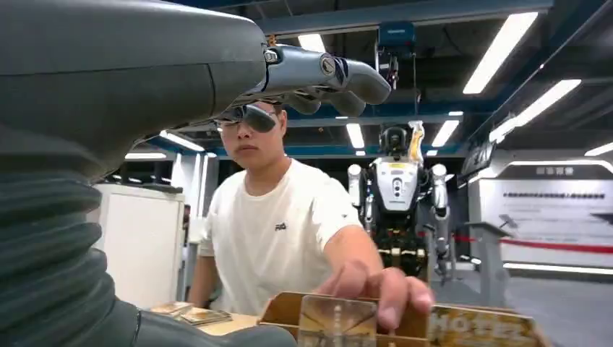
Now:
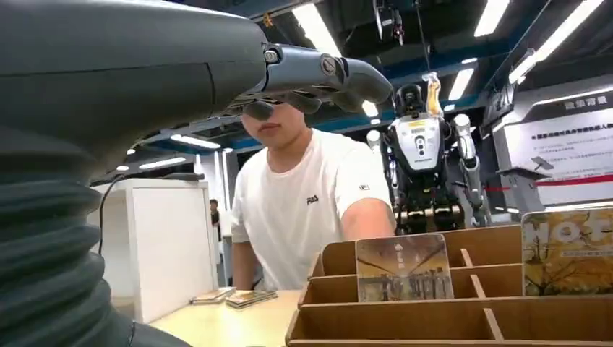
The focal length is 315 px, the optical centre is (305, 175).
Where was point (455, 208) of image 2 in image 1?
[421, 252]
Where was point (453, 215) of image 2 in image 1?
[418, 259]
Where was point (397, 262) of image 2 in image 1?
[335, 321]
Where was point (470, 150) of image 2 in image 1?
[443, 200]
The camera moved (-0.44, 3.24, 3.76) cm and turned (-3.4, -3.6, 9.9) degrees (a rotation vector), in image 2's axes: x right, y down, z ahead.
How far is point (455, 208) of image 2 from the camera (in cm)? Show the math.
Same point in image 1: (421, 252)
Lens distortion: small
Without the rotation = (421, 252) rotated by (3.4, 3.6, -9.9) degrees = (453, 211)
Shift in y = 211 - 208 = 3 px, too small to triangulate
Depth ≈ 210.2 cm
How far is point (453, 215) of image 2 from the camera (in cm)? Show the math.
Same point in image 1: (418, 259)
Lens distortion: small
Without the rotation = (418, 259) rotated by (3.4, 3.6, -9.9) degrees = (451, 219)
Shift in y = 219 - 215 = 4 px, too small to triangulate
Depth ≈ 211.9 cm
